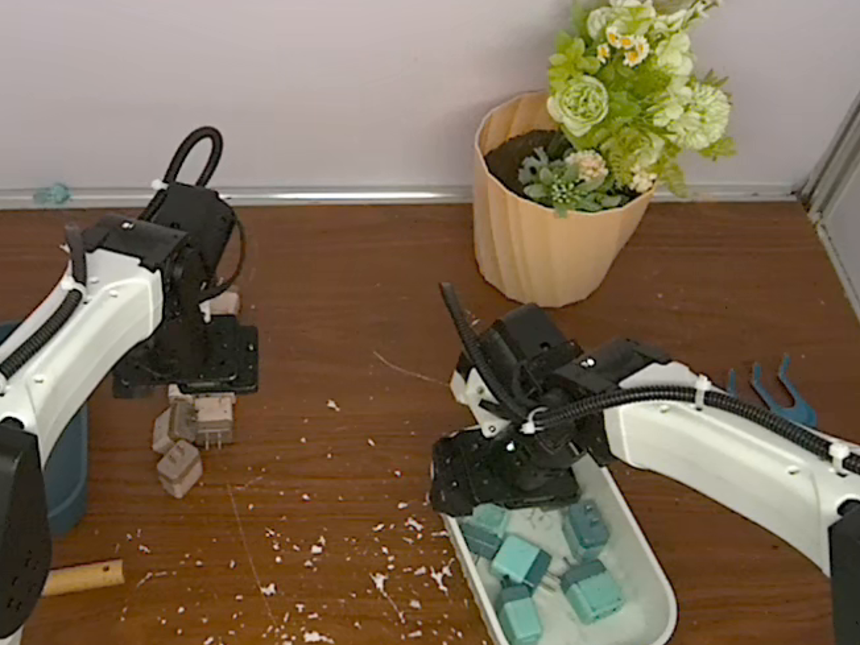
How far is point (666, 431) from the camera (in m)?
0.602
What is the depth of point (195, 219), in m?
0.771
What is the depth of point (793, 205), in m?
1.249
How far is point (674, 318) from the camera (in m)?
1.114
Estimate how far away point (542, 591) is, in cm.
89.1
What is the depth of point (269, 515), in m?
0.954
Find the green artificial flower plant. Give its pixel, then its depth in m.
(628, 92), 0.944 m
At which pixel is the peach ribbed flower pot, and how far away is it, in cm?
(530, 251), 103.1 cm
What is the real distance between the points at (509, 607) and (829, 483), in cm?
39.9
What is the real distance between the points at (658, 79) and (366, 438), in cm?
46.4
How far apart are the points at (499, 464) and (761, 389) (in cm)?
41.8
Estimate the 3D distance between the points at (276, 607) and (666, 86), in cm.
61.7
